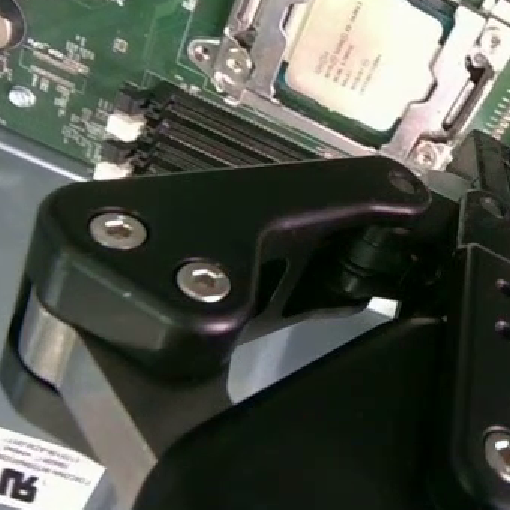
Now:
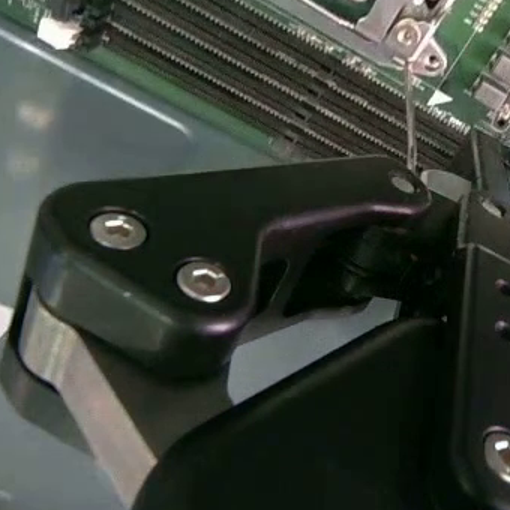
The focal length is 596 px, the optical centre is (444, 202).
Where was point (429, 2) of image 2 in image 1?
[445, 126]
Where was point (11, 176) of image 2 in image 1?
hidden
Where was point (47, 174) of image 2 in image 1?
hidden
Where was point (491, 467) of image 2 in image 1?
on the gripper
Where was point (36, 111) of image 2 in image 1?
hidden
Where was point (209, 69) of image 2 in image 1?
hidden
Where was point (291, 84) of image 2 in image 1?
hidden
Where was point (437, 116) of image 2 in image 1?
hidden
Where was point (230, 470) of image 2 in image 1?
on the gripper
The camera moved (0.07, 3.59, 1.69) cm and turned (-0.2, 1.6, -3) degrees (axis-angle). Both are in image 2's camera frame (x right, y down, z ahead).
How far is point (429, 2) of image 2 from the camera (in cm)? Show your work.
Same point in image 1: (445, 126)
Lens distortion: small
Corrected for the turn = (445, 126) rotated by (0.2, -1.6, 3) degrees = (432, 124)
Shift in y = 124 − 2 = 122 px
Pixels from centre = 124 − 202 = -78 px
Depth = (focal length × move down − pixels from centre × move ahead) / shift = (596 × 3.59 − (-78) × 1.69) / 122 = (2139.64 − (-131.82)) / 122 = 2271.46 / 122 = 18.6 cm
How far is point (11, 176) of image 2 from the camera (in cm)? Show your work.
Same point in image 1: hidden, so can't triangulate
Depth ≈ 19.9 cm
